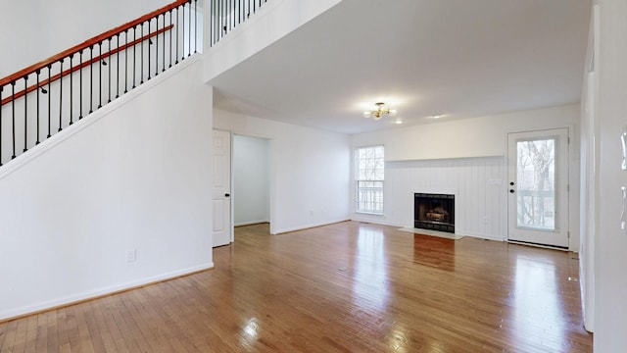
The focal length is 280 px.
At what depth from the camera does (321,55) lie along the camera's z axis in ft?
8.91

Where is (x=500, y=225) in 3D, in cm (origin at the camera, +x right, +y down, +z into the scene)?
(351, 91, 518)

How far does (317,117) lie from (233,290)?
3609mm

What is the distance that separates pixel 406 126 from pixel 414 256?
3303mm

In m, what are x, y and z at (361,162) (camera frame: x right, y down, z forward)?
(1.31, -0.39, 7.46)

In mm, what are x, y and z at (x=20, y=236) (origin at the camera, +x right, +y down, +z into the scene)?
(-2585, 531, 2426)

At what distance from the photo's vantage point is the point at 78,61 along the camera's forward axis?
355 cm

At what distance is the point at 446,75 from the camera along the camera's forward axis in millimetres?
3182

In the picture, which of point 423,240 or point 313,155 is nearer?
point 423,240

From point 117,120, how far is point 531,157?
6.29 m

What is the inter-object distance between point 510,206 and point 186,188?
5.47 m

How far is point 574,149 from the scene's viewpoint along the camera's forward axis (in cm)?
443

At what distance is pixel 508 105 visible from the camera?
4520mm

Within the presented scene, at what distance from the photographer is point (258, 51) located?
2.71m

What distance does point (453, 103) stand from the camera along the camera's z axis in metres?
4.39

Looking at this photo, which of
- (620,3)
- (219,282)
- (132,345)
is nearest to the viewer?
(620,3)

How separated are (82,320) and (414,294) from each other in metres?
3.05

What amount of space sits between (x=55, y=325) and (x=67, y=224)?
89 cm

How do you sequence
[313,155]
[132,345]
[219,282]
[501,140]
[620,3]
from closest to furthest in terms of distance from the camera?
[620,3]
[132,345]
[219,282]
[501,140]
[313,155]

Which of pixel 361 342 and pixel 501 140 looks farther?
pixel 501 140

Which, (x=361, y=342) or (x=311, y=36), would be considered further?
(x=311, y=36)

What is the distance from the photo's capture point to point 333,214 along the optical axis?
706cm

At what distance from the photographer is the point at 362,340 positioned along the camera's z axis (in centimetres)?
204
